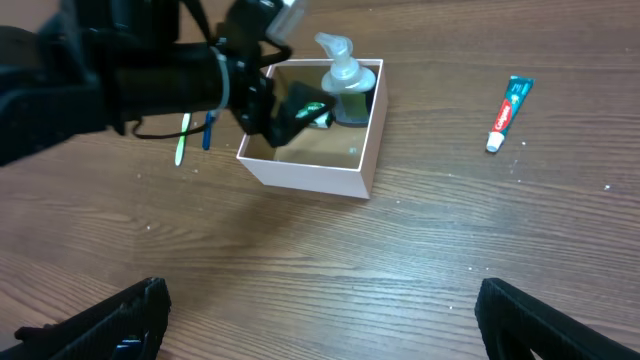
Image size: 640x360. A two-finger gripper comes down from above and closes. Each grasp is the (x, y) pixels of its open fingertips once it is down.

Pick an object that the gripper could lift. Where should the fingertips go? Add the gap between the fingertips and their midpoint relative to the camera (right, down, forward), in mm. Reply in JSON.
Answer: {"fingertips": [[491, 111], [520, 120]], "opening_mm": 42, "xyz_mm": [291, -97, 497]}

